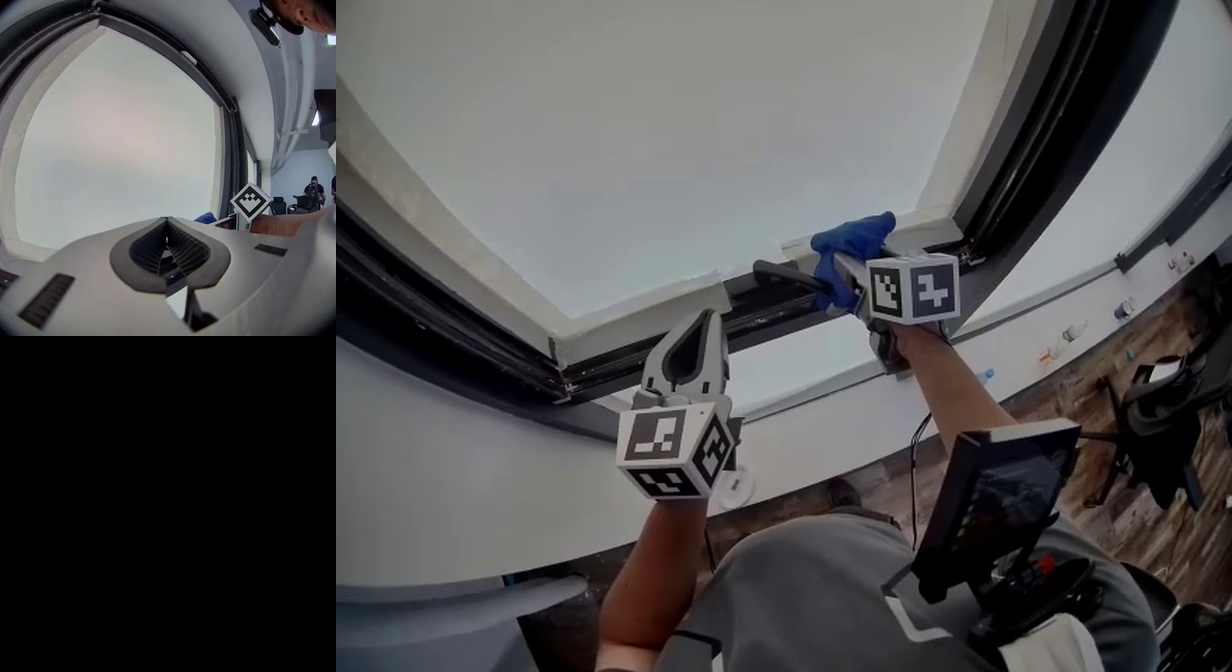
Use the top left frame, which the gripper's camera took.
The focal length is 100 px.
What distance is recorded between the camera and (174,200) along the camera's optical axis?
0.30m

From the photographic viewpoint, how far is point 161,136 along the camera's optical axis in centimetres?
27.9

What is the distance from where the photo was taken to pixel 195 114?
15.59 inches

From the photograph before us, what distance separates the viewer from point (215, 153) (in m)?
0.48

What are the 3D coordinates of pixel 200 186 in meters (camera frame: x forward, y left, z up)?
(0.385, -0.128, -0.073)

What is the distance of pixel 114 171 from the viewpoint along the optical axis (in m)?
0.20

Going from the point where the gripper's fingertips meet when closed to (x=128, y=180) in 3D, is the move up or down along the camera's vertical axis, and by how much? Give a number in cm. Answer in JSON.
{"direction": "up", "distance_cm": 2.4}

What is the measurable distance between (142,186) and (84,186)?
12.8 cm

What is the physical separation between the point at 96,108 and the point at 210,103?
58.5 centimetres

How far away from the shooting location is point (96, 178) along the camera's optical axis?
17.4 centimetres

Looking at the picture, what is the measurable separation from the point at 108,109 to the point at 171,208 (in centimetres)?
31.7

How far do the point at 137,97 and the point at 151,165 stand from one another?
0.19m

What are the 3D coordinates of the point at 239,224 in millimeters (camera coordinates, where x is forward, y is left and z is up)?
(164, -149, -119)

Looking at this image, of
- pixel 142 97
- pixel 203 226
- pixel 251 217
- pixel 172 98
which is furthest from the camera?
pixel 172 98

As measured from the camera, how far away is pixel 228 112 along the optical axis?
0.52 metres

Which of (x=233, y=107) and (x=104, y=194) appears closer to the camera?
(x=104, y=194)

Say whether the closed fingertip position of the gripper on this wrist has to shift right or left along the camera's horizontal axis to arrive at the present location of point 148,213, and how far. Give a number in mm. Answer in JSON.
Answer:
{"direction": "left", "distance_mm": 57}

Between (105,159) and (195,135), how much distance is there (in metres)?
0.34

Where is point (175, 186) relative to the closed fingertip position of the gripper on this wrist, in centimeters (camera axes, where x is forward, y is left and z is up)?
(19.5, -1.7, -0.5)

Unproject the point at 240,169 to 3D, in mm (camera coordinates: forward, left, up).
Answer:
(453, -379, -5)

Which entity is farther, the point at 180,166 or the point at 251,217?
the point at 180,166

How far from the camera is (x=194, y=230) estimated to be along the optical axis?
0.242 ft

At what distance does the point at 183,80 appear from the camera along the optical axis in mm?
363

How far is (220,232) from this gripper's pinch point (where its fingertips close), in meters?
0.06

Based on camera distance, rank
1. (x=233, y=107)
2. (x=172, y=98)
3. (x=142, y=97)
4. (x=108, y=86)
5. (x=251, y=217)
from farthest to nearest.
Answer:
1. (x=233, y=107)
2. (x=172, y=98)
3. (x=142, y=97)
4. (x=108, y=86)
5. (x=251, y=217)

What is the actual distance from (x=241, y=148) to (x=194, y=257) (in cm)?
58.4

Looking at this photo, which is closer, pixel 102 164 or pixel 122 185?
pixel 102 164
